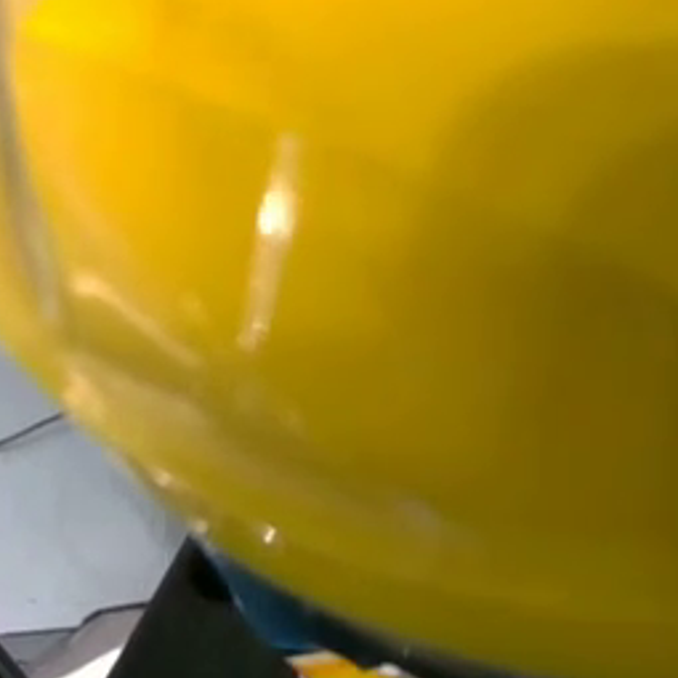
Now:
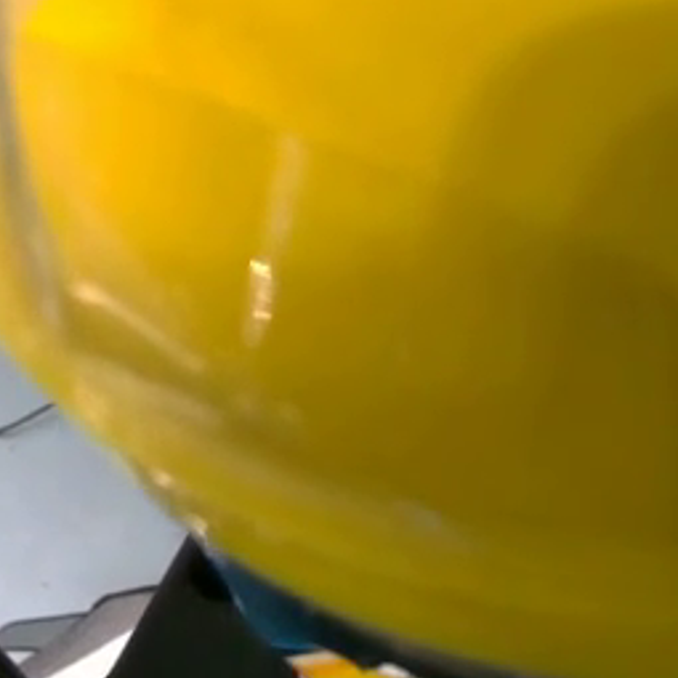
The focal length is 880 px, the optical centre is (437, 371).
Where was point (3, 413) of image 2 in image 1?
[0, 427]
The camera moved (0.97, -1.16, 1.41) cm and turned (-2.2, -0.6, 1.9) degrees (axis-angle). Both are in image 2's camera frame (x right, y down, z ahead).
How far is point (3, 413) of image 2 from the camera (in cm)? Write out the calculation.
Match in image 1: (0, 427)
Lens distortion: small
Corrected for the turn = (0, 427) rotated by (2.2, 0.6, -1.9) degrees = (14, 407)
Parallax in x = 14 - 3 = 11 px
Pixels from centre = 14 - 437 = -423 px
Depth = (focal length * move right - pixels from centre * move ahead) / parallax = (880 * 0.97 - (-423) * 1.41) / 11 = (853.6 - (-596.43)) / 11 = 1450.03 / 11 = 131.8 cm
